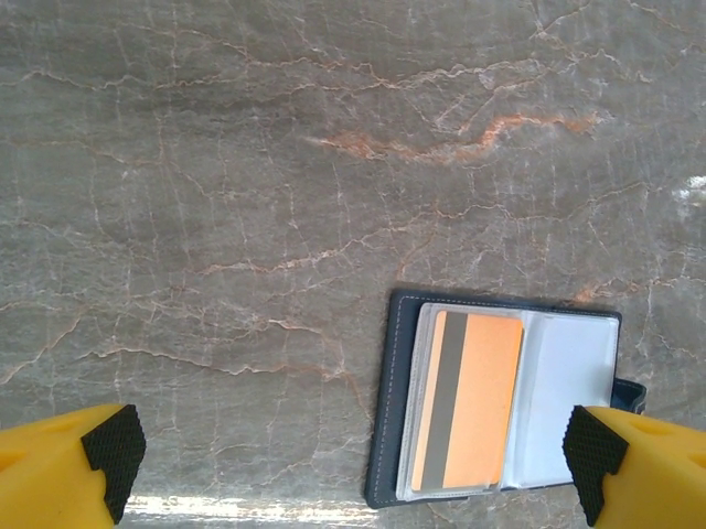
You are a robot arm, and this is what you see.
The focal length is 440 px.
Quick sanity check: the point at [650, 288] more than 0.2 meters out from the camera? yes
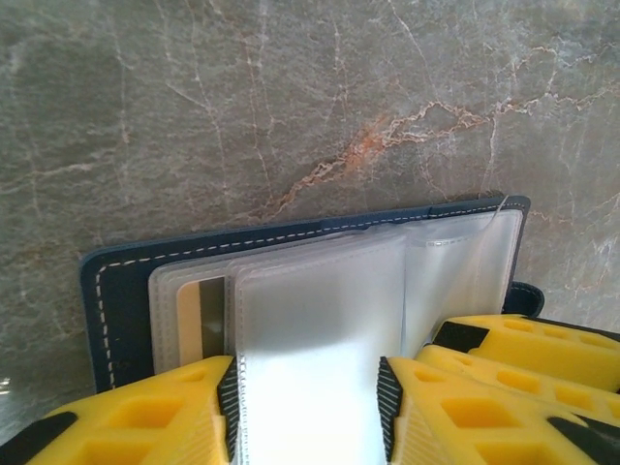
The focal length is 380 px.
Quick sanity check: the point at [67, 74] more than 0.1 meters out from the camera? no
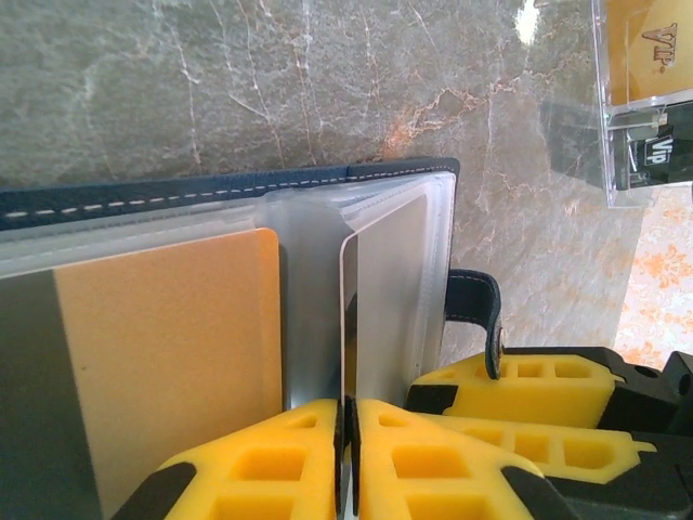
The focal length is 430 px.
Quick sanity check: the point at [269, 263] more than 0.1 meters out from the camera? no
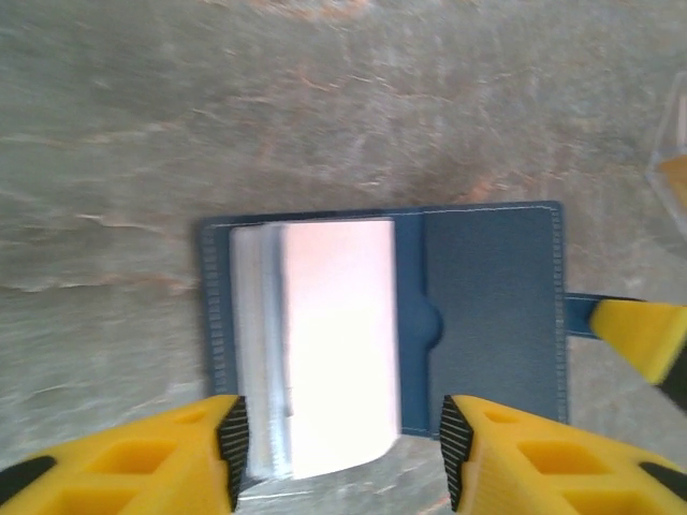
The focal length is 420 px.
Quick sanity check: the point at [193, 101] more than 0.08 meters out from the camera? yes
